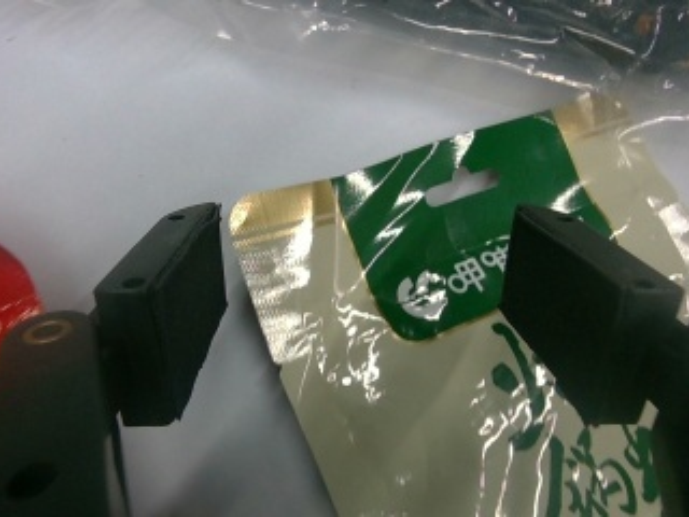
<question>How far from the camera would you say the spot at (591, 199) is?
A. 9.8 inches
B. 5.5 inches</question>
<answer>B</answer>
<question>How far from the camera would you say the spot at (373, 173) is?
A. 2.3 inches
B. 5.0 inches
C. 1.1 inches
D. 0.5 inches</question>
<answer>B</answer>
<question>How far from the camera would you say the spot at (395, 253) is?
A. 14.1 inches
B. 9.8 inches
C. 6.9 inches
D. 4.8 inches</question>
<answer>D</answer>
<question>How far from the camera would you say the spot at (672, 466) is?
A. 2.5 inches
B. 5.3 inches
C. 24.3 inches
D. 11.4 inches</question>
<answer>A</answer>
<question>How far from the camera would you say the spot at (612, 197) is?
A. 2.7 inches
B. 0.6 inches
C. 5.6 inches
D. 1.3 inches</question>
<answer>C</answer>
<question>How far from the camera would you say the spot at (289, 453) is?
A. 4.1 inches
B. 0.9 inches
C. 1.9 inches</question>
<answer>A</answer>
